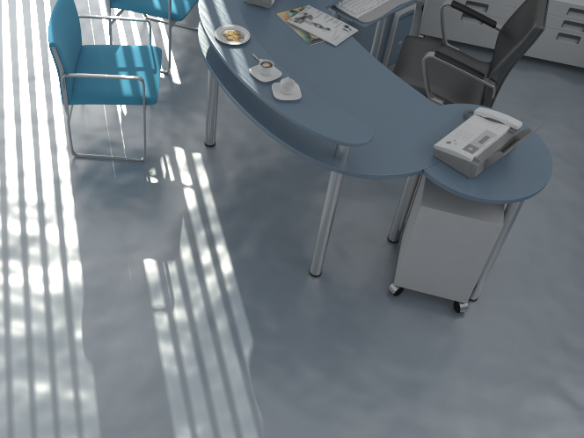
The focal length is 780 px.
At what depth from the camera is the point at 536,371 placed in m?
3.55

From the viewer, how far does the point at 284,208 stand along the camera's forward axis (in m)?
4.08

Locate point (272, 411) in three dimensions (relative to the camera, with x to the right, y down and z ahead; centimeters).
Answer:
(-8, 81, 324)

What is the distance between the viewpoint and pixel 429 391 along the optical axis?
11.2 ft

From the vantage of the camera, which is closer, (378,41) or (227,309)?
(227,309)

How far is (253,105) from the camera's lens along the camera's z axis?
3425 millimetres

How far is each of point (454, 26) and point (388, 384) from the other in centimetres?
275

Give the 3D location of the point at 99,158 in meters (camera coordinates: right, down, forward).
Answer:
(-1.04, -0.32, 4.17)

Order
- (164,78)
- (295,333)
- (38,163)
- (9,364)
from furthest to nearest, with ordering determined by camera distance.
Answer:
(164,78), (38,163), (295,333), (9,364)

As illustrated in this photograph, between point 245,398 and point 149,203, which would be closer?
point 245,398

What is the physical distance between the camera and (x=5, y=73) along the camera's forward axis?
15.0 ft

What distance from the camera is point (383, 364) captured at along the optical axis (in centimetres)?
348

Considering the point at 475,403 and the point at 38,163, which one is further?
the point at 38,163

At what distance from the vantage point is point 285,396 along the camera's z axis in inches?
130

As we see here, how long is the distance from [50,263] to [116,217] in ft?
1.38

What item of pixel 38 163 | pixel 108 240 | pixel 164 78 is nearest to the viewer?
pixel 108 240

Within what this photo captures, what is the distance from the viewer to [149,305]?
3.54 m

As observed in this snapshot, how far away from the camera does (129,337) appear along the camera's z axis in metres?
3.41

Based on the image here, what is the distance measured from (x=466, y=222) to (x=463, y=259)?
0.73 feet

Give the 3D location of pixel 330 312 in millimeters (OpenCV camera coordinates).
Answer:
(178, 438, 3643)

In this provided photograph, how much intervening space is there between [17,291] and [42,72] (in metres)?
1.67

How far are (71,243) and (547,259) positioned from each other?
2.40 metres

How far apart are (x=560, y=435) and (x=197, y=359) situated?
1.58 m
